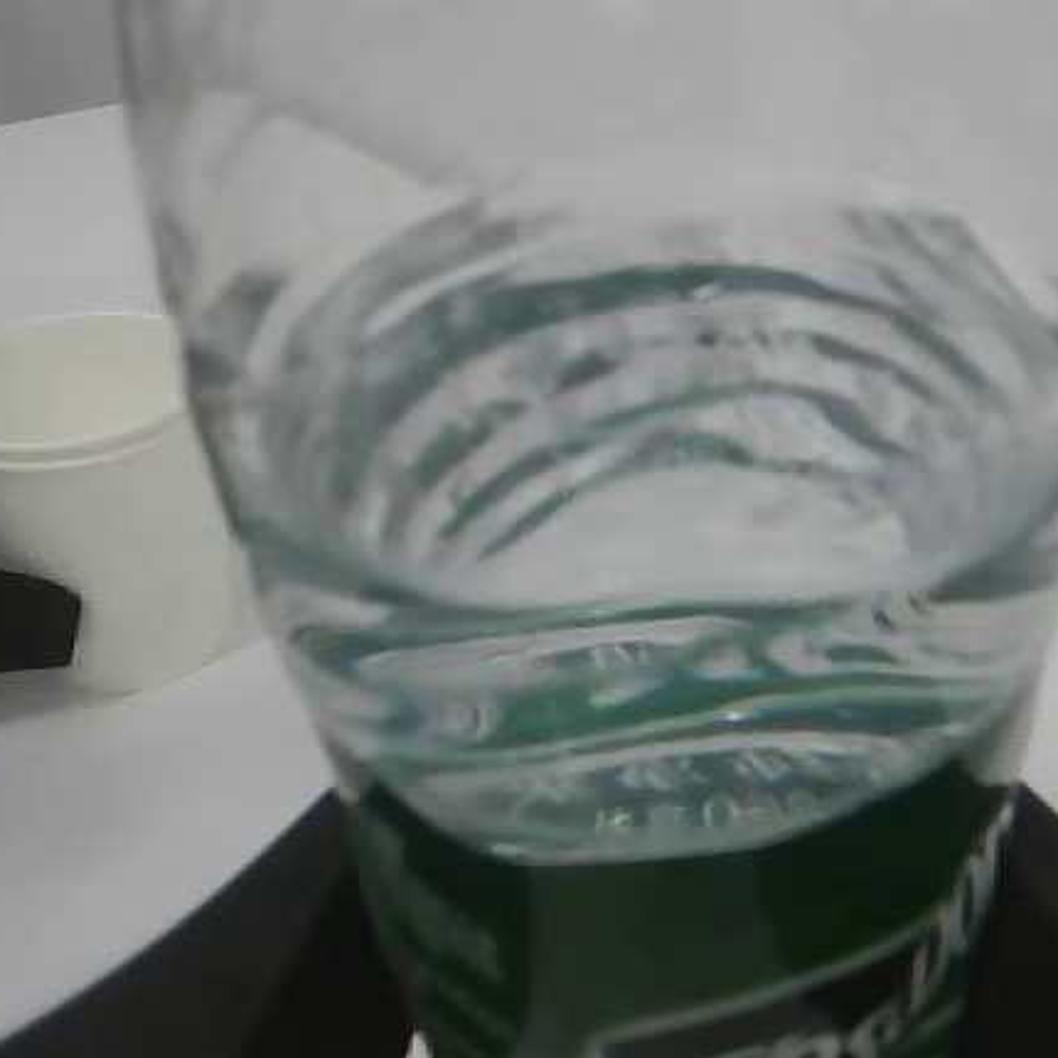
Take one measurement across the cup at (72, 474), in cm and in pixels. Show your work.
True size ≈ 10.6 cm
Endpoints: (27, 323), (138, 690)
Size in the image = √((138 - 27)² + (690 - 323)²) = 383 px
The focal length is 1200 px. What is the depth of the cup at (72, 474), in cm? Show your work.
Depth = focal length · true size / size in the image = 1200 · 10.6 / 383 = 33.2 cm
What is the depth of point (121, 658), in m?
0.341
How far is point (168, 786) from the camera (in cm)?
31.8
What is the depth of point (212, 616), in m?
0.362
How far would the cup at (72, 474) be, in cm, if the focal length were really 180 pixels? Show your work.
Depth = focal length · true size / size in the image = 180 · 10.6 / 383 = 5.0 cm
